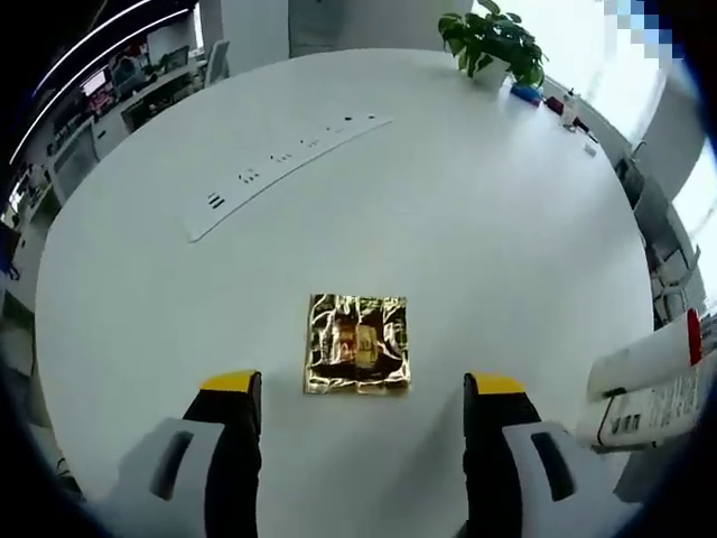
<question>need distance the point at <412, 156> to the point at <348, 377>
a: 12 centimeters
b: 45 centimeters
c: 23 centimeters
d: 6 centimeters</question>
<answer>c</answer>
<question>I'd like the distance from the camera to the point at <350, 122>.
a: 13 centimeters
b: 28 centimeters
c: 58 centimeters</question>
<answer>b</answer>
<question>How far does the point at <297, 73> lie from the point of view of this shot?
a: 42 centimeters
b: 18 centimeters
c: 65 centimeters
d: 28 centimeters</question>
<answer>a</answer>
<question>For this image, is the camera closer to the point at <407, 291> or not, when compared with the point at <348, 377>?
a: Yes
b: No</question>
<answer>b</answer>
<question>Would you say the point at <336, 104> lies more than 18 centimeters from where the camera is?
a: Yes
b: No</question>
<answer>a</answer>
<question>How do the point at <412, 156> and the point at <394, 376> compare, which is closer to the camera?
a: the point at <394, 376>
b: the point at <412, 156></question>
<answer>a</answer>
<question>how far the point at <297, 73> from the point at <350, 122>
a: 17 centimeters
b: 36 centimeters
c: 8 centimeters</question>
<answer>b</answer>
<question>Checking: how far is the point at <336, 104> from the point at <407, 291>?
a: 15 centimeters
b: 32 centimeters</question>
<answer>b</answer>
